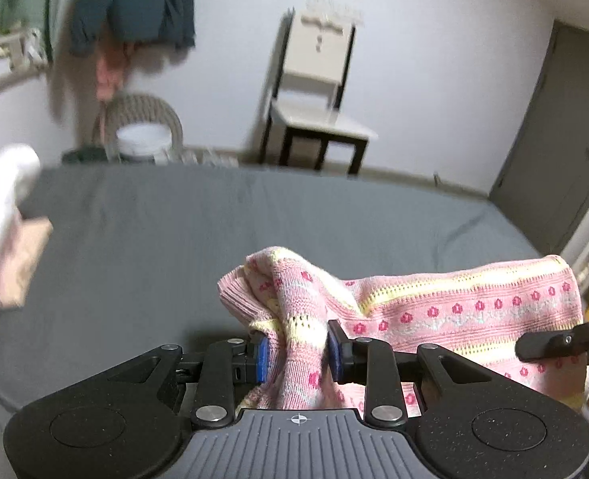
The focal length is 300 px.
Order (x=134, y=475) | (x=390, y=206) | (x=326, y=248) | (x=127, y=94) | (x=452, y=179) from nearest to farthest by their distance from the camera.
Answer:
(x=134, y=475) → (x=326, y=248) → (x=390, y=206) → (x=127, y=94) → (x=452, y=179)

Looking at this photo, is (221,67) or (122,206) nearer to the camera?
(122,206)

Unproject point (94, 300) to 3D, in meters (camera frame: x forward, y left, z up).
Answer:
(0.215, 0.174, -0.051)

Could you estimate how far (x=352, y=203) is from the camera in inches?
17.67

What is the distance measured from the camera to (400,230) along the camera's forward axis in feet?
1.373

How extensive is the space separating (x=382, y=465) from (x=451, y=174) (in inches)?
93.81

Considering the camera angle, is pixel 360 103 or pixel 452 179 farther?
pixel 452 179

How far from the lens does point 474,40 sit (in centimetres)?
139.9

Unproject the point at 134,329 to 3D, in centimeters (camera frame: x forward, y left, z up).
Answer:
(20.7, 12.8, -7.0)

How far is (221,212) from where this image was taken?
355 mm

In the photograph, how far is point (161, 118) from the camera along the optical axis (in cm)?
135.7

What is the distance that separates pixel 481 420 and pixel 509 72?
255.1 cm

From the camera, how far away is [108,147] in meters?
1.124

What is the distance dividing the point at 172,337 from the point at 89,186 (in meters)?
0.270

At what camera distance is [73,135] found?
1.133m

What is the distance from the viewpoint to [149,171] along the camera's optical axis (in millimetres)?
397

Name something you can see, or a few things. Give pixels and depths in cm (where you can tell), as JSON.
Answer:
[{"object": "pink knit garment", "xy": [460, 302]}, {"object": "grey bed sheet", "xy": [219, 226], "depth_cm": 33.4}, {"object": "chair", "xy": [319, 109]}, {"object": "wicker basket", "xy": [144, 105], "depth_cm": 128.6}]

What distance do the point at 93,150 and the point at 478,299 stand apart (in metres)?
1.333
